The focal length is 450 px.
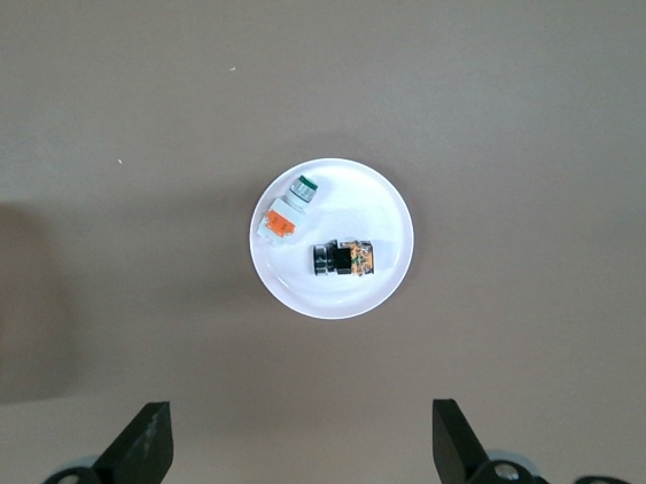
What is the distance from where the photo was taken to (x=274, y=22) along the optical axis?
47.6 cm

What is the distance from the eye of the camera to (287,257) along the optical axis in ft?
1.724

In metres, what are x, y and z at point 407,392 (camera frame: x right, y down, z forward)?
(0.107, 0.189, 0.552)

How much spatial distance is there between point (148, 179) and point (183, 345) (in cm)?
20.8

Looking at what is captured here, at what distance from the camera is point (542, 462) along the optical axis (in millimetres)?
561

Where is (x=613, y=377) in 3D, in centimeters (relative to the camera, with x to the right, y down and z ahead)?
(35.8, 16.8, 53.4)

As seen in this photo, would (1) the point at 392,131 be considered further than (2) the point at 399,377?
No

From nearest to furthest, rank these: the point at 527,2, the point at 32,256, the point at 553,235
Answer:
the point at 527,2 < the point at 553,235 < the point at 32,256

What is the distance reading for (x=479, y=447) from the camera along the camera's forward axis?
0.380 feet

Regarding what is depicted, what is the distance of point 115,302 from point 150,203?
13.4 centimetres

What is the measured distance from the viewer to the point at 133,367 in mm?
565

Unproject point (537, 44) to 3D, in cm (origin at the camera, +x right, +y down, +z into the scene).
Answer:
(22.8, -21.0, 46.6)

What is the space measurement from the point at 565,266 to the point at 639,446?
26.5 centimetres

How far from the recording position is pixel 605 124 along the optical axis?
1.567ft

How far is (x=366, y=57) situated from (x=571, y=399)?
18.89 inches

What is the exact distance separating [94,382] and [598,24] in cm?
72.3

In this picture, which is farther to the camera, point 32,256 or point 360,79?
point 32,256

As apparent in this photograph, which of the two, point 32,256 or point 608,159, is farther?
point 32,256

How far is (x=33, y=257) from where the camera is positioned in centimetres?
54.3

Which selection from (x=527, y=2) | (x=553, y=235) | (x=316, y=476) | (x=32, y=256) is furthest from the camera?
(x=316, y=476)

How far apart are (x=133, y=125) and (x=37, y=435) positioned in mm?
434

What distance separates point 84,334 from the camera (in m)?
0.560

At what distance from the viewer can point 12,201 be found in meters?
0.531
